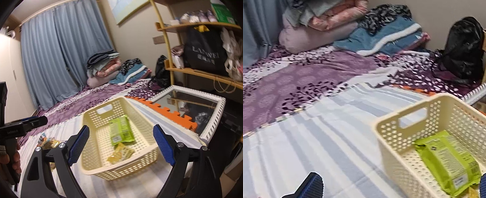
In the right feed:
Prompt: What distance is the green packet at (x=446, y=159) from the camera at? Tell me briefly.
Response: That's 12.3 in.

Prompt: Which of these is closer to the viewer: the spot at (x=257, y=101) or the striped sheet at (x=350, y=140)? Tell me briefly.
Response: The nearer one is the striped sheet at (x=350, y=140).

Prompt: how far away is the spot at (x=423, y=1) from the camera in this shot
Tell me briefly.
Response: About 45.9 in.

Prompt: Looking at this photo, would you say the spot at (x=462, y=21) is nearer to the camera than the spot at (x=400, y=14)? (yes/no)
Response: Yes

